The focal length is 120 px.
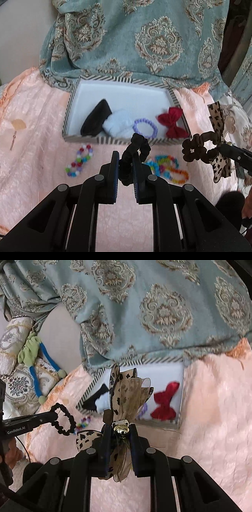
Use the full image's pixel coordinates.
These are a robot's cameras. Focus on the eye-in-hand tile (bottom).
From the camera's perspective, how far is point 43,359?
833mm

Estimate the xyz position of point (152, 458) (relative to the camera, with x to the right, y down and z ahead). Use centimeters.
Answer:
(1.7, 4.5, 6.3)

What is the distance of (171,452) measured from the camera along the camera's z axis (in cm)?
18.7

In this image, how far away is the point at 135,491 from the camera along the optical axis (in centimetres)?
15.5

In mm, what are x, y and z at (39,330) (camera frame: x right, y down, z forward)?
(-705, -490, 729)

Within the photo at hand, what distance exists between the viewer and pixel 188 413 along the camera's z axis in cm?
22.8

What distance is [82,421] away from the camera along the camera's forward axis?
1.165 ft

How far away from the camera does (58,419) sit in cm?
37.9

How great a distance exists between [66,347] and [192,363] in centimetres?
74.4

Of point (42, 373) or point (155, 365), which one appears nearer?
point (155, 365)

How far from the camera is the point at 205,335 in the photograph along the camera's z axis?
1.073 feet

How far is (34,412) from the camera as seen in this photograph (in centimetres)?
62.7

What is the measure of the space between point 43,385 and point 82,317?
580mm

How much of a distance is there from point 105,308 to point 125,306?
84 mm

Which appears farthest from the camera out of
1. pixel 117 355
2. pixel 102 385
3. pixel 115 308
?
pixel 117 355

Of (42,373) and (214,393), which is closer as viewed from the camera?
(214,393)

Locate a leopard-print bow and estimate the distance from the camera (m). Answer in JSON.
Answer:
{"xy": [128, 393], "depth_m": 0.128}

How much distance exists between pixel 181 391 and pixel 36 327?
1.130 meters
